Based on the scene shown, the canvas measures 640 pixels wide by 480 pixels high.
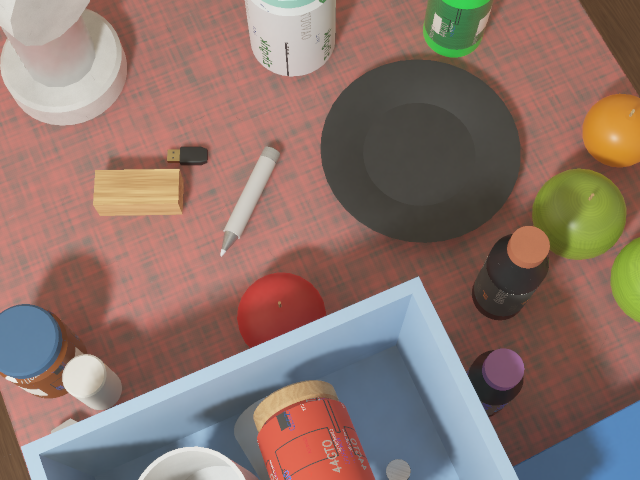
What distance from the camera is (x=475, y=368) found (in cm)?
75.5

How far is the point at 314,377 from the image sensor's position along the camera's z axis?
82.2 cm

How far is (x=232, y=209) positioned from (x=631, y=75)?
1.315m

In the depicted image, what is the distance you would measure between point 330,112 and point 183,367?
273mm

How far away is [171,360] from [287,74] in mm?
295

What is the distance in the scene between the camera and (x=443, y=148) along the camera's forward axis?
90.5 centimetres

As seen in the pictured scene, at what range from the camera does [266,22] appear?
847 millimetres

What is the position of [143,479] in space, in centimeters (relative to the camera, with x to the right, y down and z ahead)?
(-12.3, 16.7, 67.0)

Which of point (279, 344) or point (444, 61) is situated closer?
point (279, 344)

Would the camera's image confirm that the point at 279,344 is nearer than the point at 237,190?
Yes

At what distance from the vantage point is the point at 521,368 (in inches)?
28.67

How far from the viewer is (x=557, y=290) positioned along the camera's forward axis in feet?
2.834

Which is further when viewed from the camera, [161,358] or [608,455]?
[161,358]

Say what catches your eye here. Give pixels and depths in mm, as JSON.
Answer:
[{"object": "plug", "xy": [188, 156], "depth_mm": 898}, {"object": "jar", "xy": [309, 435], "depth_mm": 671}]

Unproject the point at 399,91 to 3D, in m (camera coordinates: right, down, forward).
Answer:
(0.076, -0.142, 0.919)

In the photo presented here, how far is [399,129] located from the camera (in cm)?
91.2

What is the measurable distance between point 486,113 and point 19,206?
446 mm

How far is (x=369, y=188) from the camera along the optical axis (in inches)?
34.99
